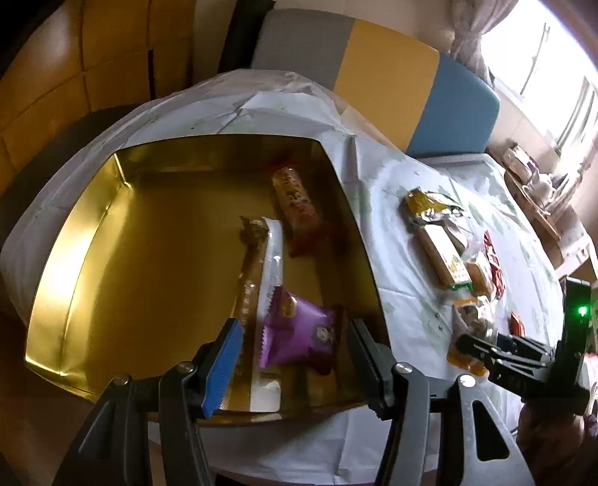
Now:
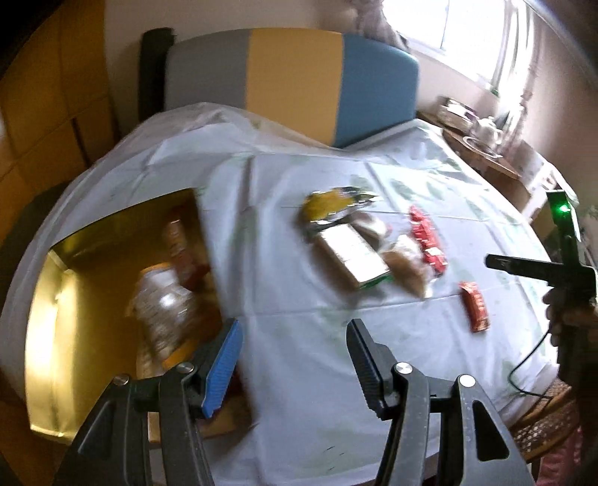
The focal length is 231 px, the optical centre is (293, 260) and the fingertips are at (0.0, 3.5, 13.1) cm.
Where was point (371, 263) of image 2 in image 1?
[459, 268]
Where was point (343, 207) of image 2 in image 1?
[440, 211]
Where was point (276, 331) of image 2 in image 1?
[385, 307]
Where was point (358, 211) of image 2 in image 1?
[449, 220]
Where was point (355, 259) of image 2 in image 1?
[449, 260]
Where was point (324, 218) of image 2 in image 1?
[427, 215]
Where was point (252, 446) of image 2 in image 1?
[341, 425]
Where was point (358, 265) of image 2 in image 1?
[451, 267]
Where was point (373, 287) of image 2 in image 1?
[457, 290]
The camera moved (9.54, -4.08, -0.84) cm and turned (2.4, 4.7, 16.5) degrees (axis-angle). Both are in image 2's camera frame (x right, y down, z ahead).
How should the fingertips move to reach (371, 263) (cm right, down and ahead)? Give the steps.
Same point in image 1: (459, 268)
Lens distortion: too large to triangulate
Depth ≈ 25.9 cm
Right of the camera ≈ 9.1 cm
Down from the camera ≈ 0.3 cm
From the fingertips = (right, down, depth) − fingertips = (9.1, 0.3, 25.9) − (0.0, 3.5, 13.1) = (9.1, -3.2, 12.8) cm
Between the fingers? no
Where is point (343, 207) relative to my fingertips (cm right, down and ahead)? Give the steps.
Same point in image 1: (440, 211)
Lens distortion: too large to triangulate
Depth ≈ 30.6 cm
Right of the camera ≈ 6.9 cm
Down from the camera ≈ -7.3 cm
From the fingertips = (right, down, depth) − fingertips = (6.9, -7.3, 30.6) − (0.0, 3.5, 13.1) = (6.9, -10.8, 17.5) cm
Between the fingers? no
